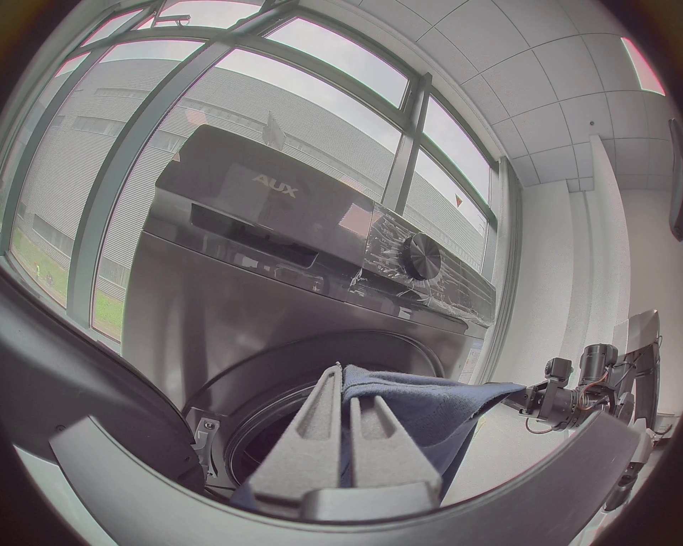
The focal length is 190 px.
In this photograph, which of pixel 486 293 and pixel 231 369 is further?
pixel 486 293

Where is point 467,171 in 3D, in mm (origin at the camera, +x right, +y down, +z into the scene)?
(1336, -1061, 1566)

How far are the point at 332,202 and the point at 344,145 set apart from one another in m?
1.14

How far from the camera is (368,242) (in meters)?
0.20

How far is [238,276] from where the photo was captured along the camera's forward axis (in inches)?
5.96

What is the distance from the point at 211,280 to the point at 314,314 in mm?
102

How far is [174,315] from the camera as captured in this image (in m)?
0.13

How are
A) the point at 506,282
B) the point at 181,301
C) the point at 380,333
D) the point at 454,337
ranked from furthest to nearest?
1. the point at 506,282
2. the point at 454,337
3. the point at 380,333
4. the point at 181,301

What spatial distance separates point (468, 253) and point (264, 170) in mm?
2021

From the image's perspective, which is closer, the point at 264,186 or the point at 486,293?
the point at 264,186

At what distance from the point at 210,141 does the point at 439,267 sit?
29.5cm

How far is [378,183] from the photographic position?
3.883 ft

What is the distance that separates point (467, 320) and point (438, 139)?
5.885ft

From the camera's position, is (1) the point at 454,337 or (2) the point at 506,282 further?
(2) the point at 506,282

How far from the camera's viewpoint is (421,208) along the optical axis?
4.226 feet

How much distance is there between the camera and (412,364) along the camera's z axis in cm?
25.3

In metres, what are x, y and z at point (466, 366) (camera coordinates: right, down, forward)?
(0.261, 0.198, 0.312)

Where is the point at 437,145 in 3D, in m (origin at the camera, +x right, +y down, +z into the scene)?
(0.835, -1.105, 1.296)

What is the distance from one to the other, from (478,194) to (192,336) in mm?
2346

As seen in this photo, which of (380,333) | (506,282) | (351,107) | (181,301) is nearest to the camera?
(181,301)

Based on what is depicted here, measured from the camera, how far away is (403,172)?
106.3 centimetres

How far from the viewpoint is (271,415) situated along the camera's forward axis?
17.0 cm

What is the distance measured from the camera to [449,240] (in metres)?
1.48
